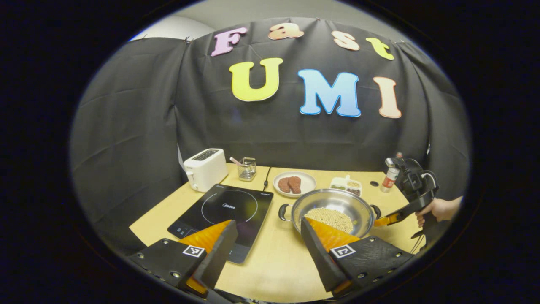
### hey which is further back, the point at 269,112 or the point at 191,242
The farther one is the point at 269,112.

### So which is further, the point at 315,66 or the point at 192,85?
I'd go with the point at 192,85.

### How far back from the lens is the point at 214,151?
It's about 0.687 m away.

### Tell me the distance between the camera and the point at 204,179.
Roughly 0.556 m.

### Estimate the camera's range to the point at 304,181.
Estimated at 0.672 m.

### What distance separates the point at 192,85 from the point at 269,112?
approx 0.662 m

